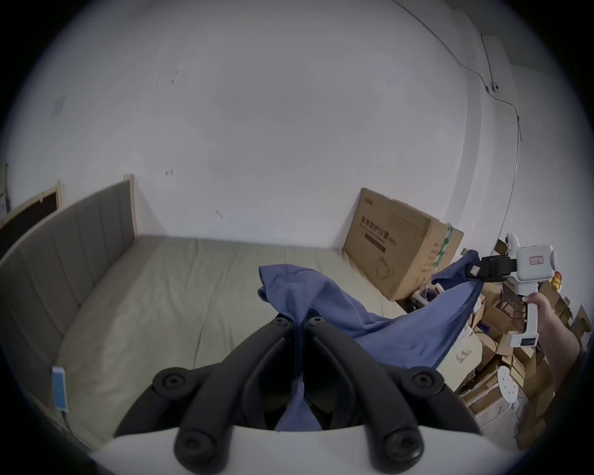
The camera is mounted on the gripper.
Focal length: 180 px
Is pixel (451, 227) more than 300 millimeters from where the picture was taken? yes
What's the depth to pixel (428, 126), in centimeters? That's 108.3 centimeters.
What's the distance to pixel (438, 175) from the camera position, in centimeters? Looks like 136.7 centimeters.
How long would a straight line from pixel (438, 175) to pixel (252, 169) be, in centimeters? ~179.8 centimeters
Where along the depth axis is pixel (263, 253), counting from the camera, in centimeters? About 103.8 centimeters.
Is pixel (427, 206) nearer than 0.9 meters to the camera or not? no
